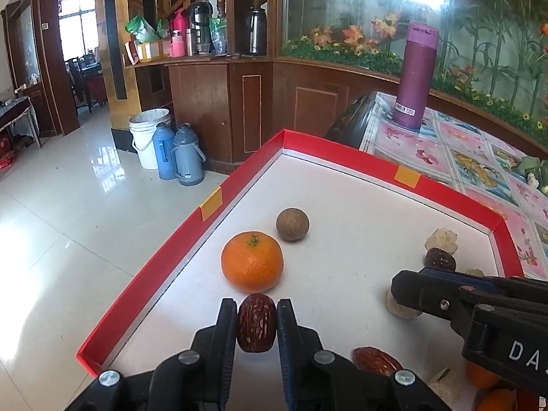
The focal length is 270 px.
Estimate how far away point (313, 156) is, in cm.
25.9
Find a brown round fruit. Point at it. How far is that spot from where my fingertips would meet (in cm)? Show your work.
Where the fingertips would meet: pixel (255, 306), depth ~ 13.1 cm
Brown round fruit: pixel (293, 224), depth ~ 17.0 cm
Forward = object depth - fingertip depth = 17.0 - 13.1 = 3.9 cm
Right of the fingertips ~ 2.4 cm
Down from the fingertips ~ -4.3 cm
Total distance = sqrt(forward**2 + right**2 + down**2) = sqrt(3.9**2 + 2.4**2 + (-4.3)**2) = 6.3 cm
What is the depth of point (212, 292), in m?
0.15
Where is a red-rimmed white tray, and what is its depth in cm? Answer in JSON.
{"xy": [242, 170], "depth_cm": 20.1}
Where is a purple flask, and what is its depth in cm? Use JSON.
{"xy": [417, 75], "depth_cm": 35.0}
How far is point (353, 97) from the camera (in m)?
1.14
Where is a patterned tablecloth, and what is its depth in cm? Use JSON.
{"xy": [475, 157], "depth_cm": 35.9}
